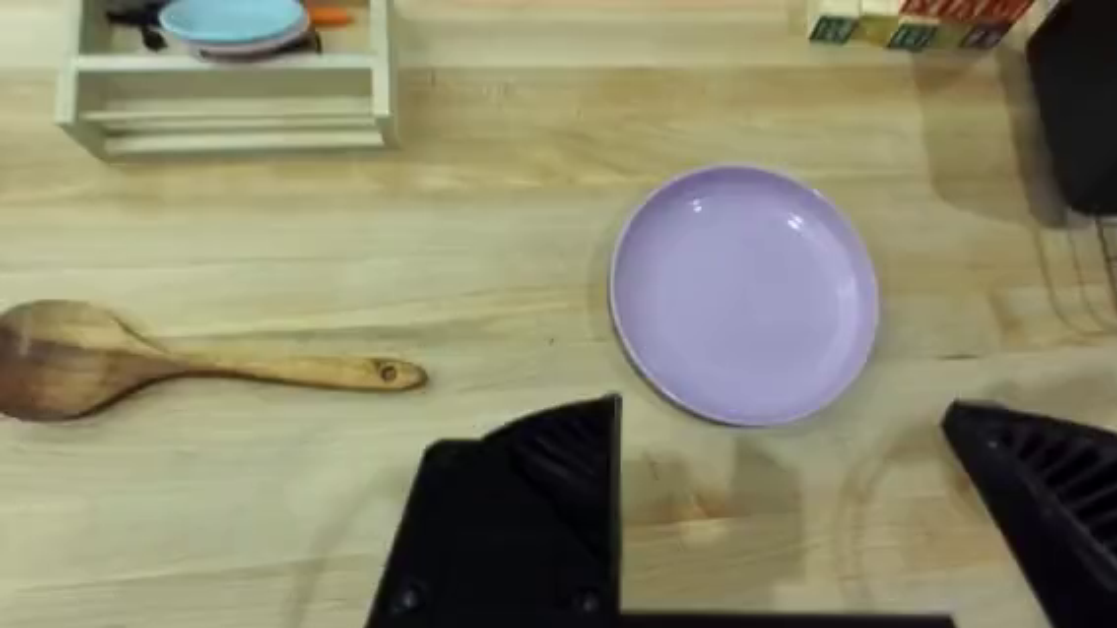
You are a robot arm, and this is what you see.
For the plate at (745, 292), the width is 0.18 m.
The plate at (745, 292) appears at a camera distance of 0.48 m.
